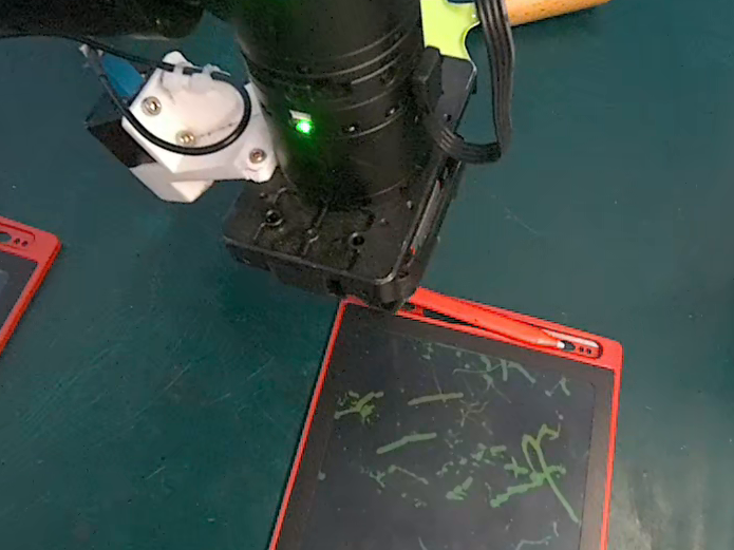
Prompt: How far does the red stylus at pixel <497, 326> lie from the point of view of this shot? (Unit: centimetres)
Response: 35.1

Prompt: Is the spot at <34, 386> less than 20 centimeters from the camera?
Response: no

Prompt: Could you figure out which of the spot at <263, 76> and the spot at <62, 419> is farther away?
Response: spot at <62, 419>

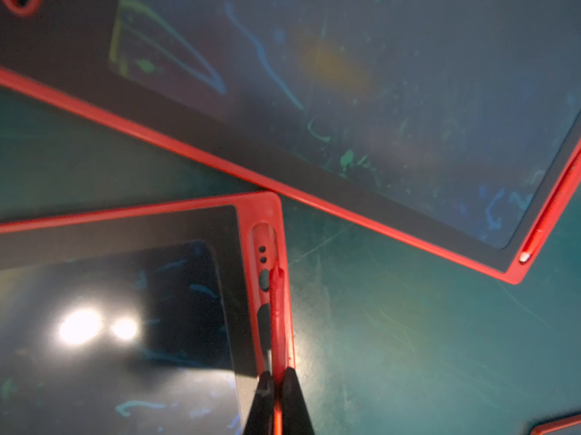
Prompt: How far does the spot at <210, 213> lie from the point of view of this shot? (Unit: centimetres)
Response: 7.6

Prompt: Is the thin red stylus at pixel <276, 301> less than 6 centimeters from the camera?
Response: no

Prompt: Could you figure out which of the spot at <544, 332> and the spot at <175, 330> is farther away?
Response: spot at <544, 332>

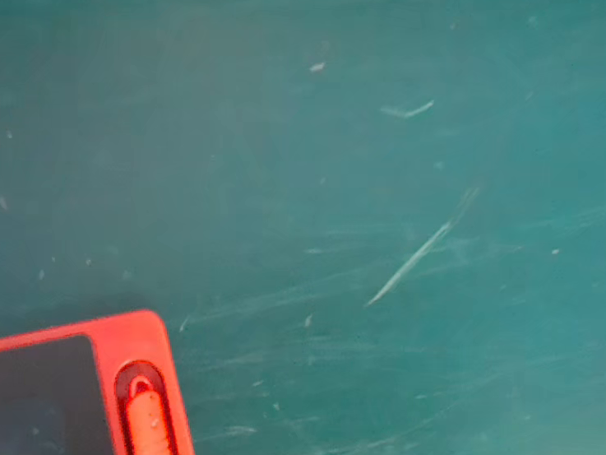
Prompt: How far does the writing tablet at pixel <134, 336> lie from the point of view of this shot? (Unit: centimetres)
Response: 10.8

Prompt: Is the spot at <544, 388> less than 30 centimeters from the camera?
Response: yes

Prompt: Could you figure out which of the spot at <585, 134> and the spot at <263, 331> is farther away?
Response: spot at <585, 134>

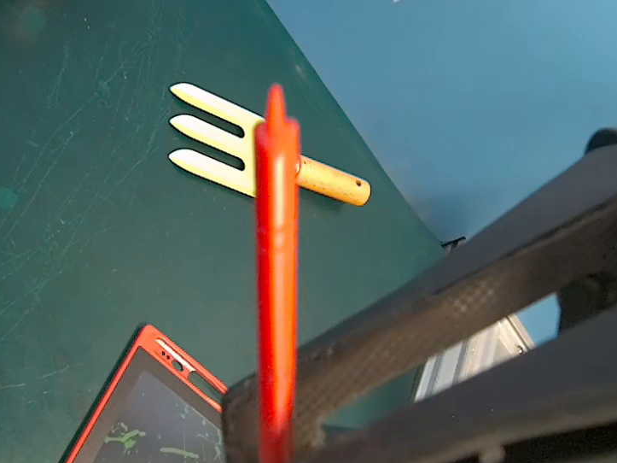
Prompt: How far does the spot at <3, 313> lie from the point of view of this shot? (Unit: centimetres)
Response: 27.7

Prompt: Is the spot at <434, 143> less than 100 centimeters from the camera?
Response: yes

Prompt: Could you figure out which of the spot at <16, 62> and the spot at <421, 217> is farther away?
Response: spot at <421, 217>

